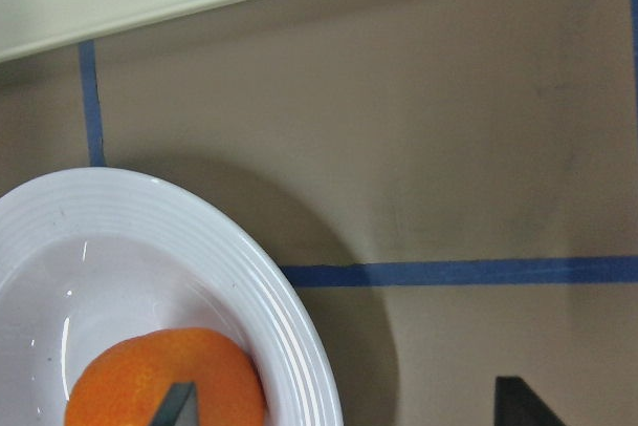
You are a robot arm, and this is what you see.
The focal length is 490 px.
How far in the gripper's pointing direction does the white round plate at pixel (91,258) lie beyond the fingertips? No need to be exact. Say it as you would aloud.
eight centimetres
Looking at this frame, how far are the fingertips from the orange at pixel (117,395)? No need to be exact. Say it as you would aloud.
eight centimetres
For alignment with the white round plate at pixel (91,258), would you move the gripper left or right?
left
